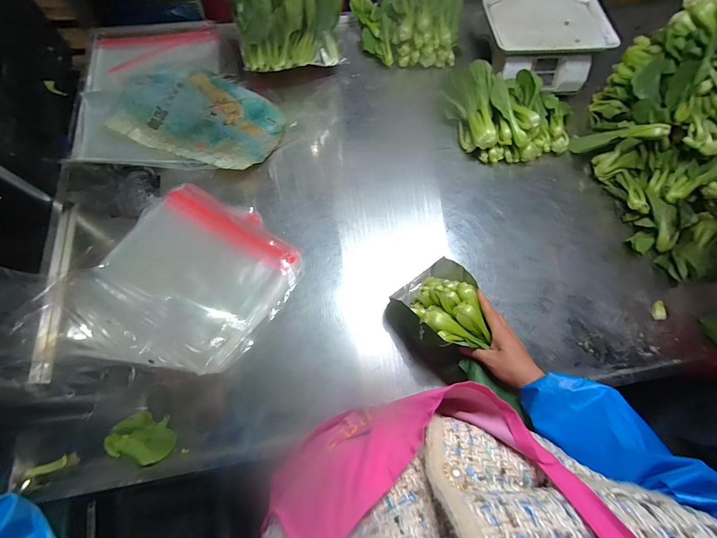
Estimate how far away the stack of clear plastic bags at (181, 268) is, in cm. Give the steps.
Edge pixels: (69, 278), (296, 278)
Actual size ~ 42.8 cm
Size in pixels = 296 - 69 = 227 px
Focal length ~ 310 px
Distance from the camera = focal length * actual size / size in pixels = 310 * 42.8 / 227 = 58.4 cm
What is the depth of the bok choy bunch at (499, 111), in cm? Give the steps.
Edge pixels: (444, 111), (571, 111)
Actual size ~ 30.6 cm
Size in pixels = 571 - 444 = 127 px
Distance from the camera = focal length * actual size / size in pixels = 310 * 30.6 / 127 = 74.7 cm
